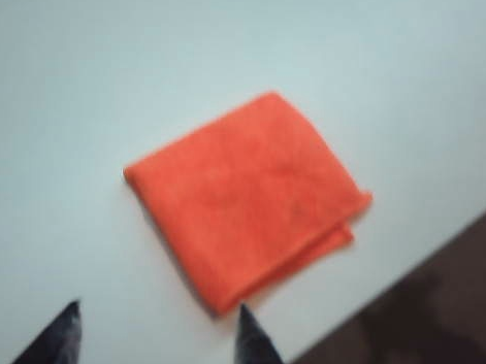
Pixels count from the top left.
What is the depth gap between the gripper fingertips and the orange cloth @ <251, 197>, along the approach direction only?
0.239 meters.
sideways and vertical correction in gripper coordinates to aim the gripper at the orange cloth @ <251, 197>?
Right: 0.046 meters and down: 0.145 meters.
